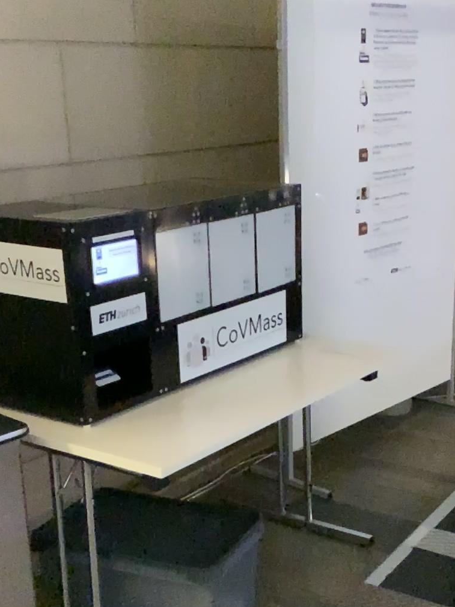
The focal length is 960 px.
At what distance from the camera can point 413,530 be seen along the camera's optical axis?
3.26 m

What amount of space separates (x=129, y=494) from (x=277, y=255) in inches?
35.0

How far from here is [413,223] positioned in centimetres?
416

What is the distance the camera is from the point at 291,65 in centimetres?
347

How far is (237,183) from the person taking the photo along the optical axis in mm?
4362

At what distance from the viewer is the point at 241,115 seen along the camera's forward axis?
4.35 meters

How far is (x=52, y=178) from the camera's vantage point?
3.41m

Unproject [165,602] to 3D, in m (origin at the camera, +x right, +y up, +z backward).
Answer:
(-0.17, -0.81, -2.56)

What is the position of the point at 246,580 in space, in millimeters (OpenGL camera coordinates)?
(53, -807, -2749)

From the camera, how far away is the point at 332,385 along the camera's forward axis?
2.78m

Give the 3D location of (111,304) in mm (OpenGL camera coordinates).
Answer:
(-296, -5, -2481)

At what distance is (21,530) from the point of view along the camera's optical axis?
2.35 meters

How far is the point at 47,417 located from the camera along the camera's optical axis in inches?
99.0

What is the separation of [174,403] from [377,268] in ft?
5.30
